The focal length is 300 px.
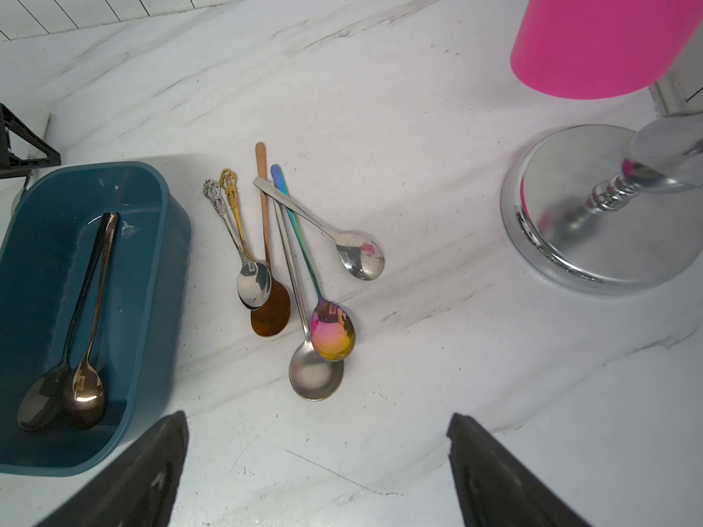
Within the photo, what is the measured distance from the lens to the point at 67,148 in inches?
13.77

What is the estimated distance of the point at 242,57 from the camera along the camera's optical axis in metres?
0.379

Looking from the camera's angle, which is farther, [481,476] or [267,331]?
[267,331]

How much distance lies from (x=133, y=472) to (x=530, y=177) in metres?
0.332

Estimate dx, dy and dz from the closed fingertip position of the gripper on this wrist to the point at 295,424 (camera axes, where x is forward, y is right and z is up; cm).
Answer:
(15.8, -3.9, -8.0)

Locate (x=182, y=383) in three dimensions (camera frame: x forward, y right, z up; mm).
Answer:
(264, -162, -106)

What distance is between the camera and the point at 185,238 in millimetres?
287

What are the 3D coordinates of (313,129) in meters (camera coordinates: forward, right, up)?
(0.341, -0.046, 0.145)

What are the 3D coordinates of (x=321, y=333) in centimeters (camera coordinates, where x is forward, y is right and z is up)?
(24.8, -2.6, -5.5)

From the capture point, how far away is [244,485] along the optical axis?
0.784 ft

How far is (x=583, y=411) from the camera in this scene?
254mm

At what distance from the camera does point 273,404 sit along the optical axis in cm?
25.8

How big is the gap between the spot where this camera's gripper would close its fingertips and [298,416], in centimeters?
18.0

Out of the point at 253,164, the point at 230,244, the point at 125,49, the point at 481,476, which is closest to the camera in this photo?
the point at 481,476

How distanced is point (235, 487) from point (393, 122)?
0.368 metres

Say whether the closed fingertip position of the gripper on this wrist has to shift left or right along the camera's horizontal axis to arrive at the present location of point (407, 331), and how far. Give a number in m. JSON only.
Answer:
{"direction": "right", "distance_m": 0.060}

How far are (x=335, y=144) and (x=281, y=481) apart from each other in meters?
0.312

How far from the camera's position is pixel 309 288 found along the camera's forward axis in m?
0.288

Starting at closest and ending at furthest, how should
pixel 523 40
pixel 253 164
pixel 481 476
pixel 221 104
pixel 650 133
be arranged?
pixel 481 476
pixel 523 40
pixel 650 133
pixel 253 164
pixel 221 104

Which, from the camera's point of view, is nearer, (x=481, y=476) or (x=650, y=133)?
(x=481, y=476)

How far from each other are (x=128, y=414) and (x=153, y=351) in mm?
45

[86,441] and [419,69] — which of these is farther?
[419,69]

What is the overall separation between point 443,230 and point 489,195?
5.7 cm

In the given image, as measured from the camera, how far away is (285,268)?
0.964 ft

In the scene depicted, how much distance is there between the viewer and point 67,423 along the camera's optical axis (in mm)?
246

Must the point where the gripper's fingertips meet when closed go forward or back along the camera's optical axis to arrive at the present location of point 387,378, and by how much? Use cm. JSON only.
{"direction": "forward", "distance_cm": 16.8}
